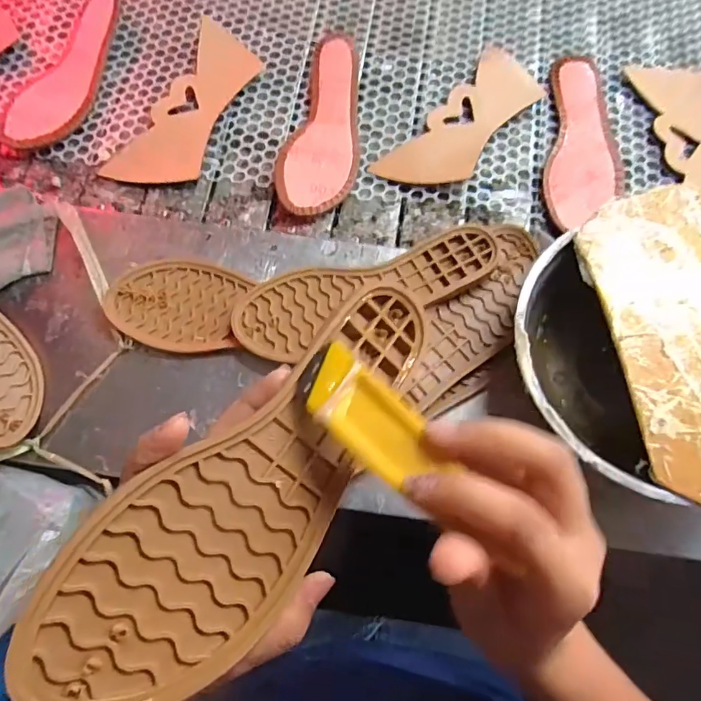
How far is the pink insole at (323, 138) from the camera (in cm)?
51.3
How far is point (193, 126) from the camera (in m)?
0.525
